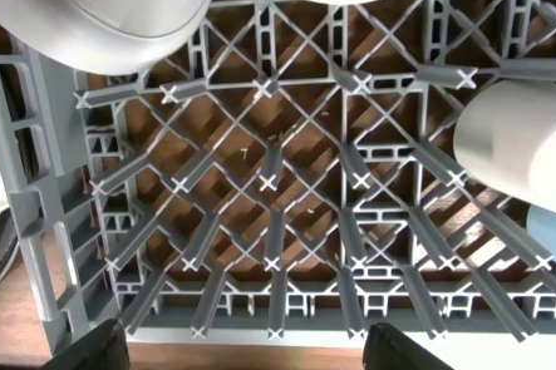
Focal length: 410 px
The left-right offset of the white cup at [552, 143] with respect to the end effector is six inches to the right.
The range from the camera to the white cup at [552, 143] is seven inches.
